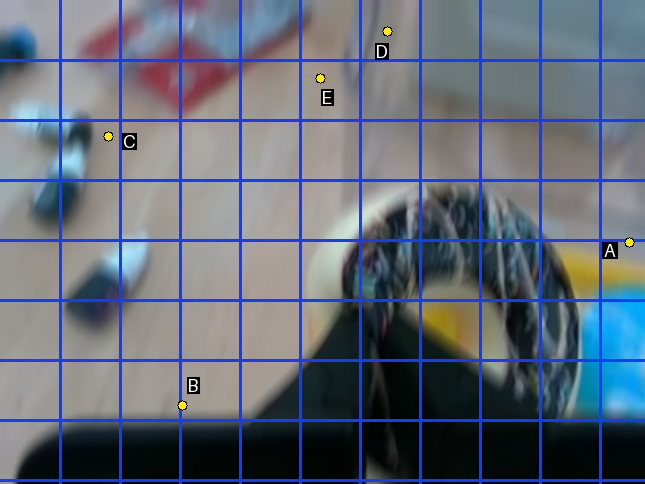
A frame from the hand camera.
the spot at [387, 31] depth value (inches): 14.9
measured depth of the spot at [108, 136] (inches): 10.9
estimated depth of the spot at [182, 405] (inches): 7.6
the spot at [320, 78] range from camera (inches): 13.1
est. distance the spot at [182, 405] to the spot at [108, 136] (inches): 7.1
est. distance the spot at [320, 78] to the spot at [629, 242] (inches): 9.4
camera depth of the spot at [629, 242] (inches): 10.6
